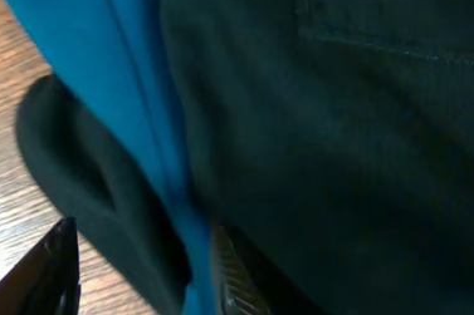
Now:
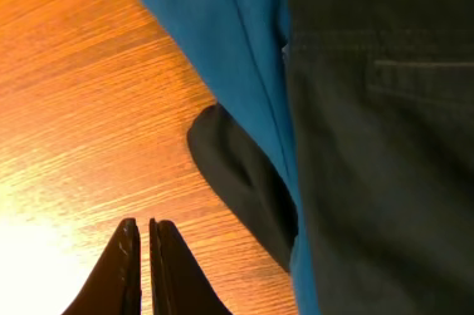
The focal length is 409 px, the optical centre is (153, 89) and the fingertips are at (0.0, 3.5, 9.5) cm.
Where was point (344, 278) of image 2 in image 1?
out of view
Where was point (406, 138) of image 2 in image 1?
[372, 119]
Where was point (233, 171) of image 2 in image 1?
[85, 183]
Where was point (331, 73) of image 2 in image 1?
[238, 7]
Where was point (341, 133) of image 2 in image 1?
[259, 115]
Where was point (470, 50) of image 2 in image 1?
out of view
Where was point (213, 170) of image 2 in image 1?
[55, 181]
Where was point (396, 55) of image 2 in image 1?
out of view
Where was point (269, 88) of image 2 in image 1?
[134, 41]
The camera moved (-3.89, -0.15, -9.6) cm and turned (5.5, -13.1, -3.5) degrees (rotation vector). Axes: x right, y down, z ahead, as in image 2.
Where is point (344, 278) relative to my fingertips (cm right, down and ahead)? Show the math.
Match in image 1: out of view, so can't triangulate
Depth ~ 17.9 cm
Right of the camera ~ 8.5 cm
Down from the camera ~ 8.4 cm
From the fingertips = (right, down, depth) - fingertips = (8.5, 8.4, 17.9) - (0.0, 3.5, 9.5) = (8.5, 4.9, 8.4) cm
If I closed now, would that point be between the fingertips? no
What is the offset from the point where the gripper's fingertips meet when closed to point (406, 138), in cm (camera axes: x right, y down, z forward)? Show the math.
Match in image 1: (372, 119)
Lens distortion: small
With the camera's turn undone = (372, 119) rotated by (-5.5, 13.1, 3.5) degrees = (512, 187)
Parallax in x = 512 - 406 = 106 px
Pixels from centre = 512 - 153 = 359 px
Depth = (focal length * move right - pixels from centre * move ahead) / parallax = (409 * (-3.89) - 359 * (-9.6)) / 106 = (-1591.01 - (-3446.4)) / 106 = 1855.39 / 106 = 17.5 cm
Right of the camera ~ 11.0 cm
Down from the camera ~ 2.1 cm
From the fingertips = (right, down, depth) - fingertips = (11.0, 2.1, 17.5) - (0.0, 3.5, 9.5) = (11.0, -1.4, 8.0) cm
If I closed now, would that point be between the fingertips? no
